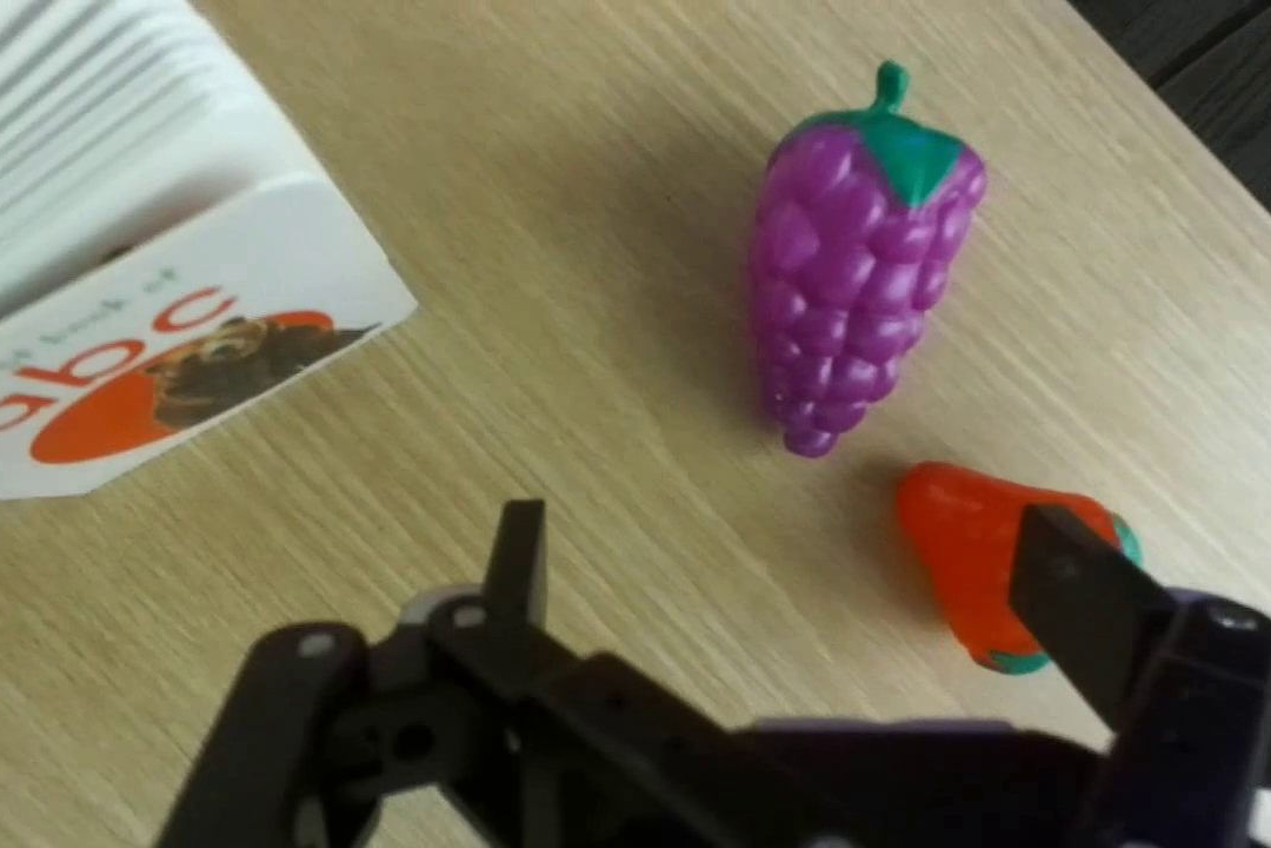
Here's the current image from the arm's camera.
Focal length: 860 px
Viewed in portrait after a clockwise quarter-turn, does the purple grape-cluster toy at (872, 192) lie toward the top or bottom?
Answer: Bottom.
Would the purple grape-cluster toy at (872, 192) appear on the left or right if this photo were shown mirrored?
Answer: Left.
